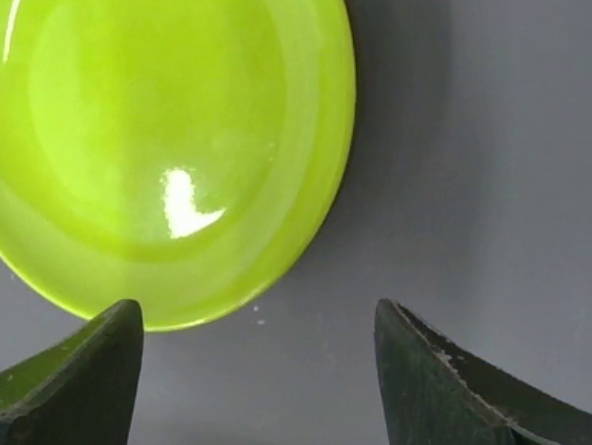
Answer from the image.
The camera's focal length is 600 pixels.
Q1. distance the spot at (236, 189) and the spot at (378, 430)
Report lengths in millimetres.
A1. 97 mm.

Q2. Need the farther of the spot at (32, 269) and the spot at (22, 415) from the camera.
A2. The spot at (32, 269).

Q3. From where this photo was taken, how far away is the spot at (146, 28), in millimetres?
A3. 196 mm.

